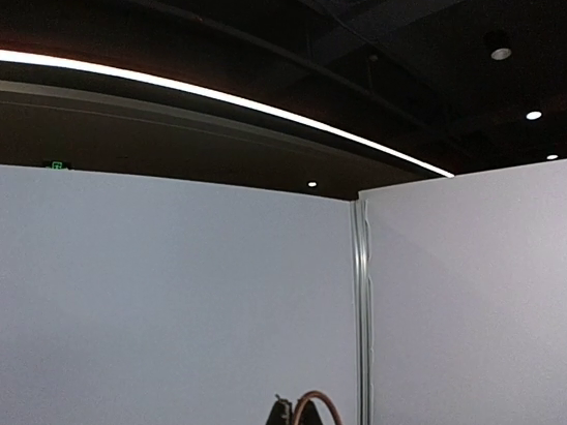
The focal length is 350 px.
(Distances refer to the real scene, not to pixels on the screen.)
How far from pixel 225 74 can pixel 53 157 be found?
2060 mm

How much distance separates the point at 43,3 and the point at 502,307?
3.044 m

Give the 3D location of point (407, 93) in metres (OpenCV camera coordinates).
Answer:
(1.266, -1.242, 3.313)

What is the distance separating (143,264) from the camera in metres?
0.589

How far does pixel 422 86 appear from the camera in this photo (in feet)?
10.444

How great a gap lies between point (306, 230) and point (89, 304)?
53.9cm

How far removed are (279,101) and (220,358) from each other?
288.5cm

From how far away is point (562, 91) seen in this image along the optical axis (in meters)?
2.730

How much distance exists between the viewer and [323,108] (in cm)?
346.7

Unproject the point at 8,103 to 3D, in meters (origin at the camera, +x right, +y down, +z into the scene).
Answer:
(-2.266, -0.937, 2.181)

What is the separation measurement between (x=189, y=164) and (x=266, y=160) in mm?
878

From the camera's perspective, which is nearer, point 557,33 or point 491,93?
point 557,33

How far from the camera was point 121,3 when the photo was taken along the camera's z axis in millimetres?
2071

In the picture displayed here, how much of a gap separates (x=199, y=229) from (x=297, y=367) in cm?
41.2

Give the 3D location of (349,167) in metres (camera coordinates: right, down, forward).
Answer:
(0.835, -0.584, 4.369)

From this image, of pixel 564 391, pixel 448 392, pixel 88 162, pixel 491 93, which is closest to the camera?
pixel 564 391

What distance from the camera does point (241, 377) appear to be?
2.238 feet

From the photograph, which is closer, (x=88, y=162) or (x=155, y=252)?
(x=155, y=252)

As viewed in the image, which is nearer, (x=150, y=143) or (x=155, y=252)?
(x=155, y=252)

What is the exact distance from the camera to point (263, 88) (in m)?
3.034

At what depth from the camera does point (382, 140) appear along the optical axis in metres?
4.006

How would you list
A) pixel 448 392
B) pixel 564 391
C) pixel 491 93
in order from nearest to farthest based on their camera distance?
pixel 564 391 < pixel 448 392 < pixel 491 93

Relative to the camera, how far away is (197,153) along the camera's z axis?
3610mm
